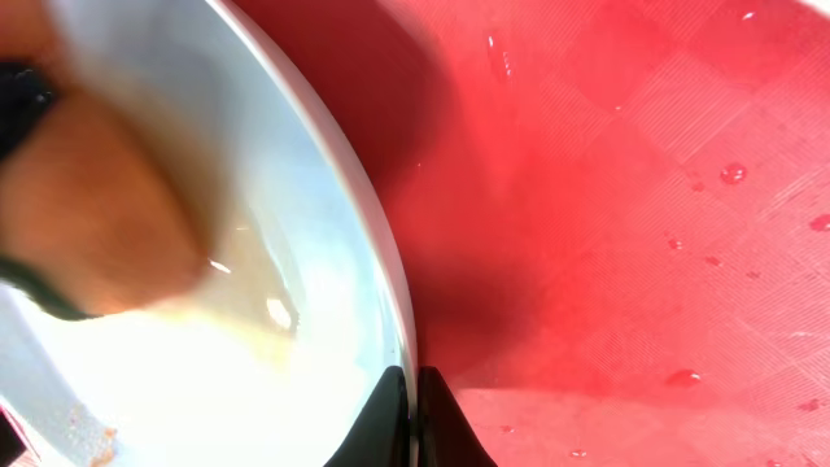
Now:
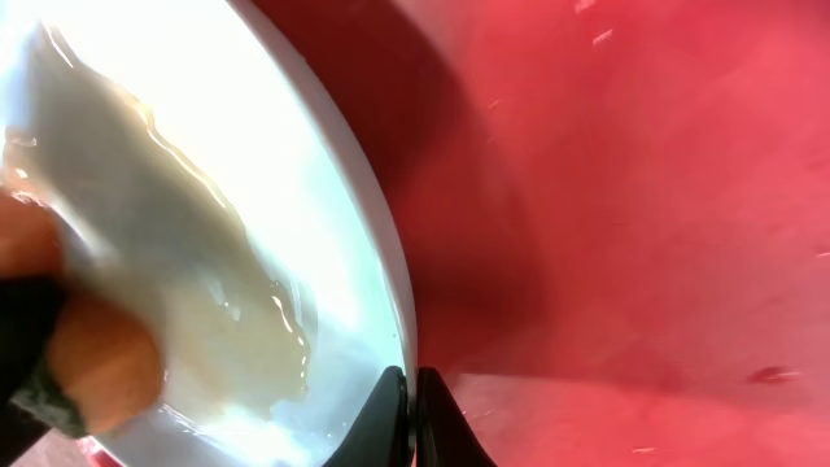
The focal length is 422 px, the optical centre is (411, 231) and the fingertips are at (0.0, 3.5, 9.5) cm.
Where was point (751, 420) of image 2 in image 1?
[671, 422]
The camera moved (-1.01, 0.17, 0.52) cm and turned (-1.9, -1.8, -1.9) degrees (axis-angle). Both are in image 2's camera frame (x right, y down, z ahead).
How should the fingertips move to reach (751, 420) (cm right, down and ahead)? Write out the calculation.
Same point in image 1: (671, 422)
Lens distortion: small
Without the rotation = (671, 422) rotated by (1.9, 1.8, 1.9) degrees = (679, 418)
Parallax in x = 679 - 751 = -72 px
Pixels from centre = 679 - 411 = 268 px
Depth = (focal length * move right - pixels from centre * move ahead) / parallax = (422 * (-1.01) - 268 * 0.52) / (-72) = (-426.22 - 139.36) / (-72) = -565.58 / (-72) = 7.9 cm
Right of the camera = (x - centre x) * depth / focal length = (751 - 411) * 7.9 / 422 = 6.4 cm
Down from the camera = (y - centre y) * depth / focal length = (420 - 231) * 7.9 / 422 = 3.5 cm
From the fingertips = (right, down, depth) - fingertips = (6.4, 3.5, 7.9) - (0.0, 3.5, 9.5) = (6.4, 0.0, -1.6) cm
Between the fingers? no
